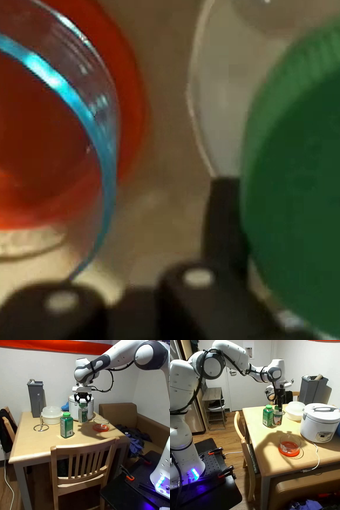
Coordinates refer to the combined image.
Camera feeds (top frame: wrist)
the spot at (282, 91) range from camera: 12.7 cm.
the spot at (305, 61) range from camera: 12.7 cm.
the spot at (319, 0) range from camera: 14.9 cm.
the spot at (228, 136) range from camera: 16.4 cm.
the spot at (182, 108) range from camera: 42.2 cm.
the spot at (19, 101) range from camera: 42.0 cm.
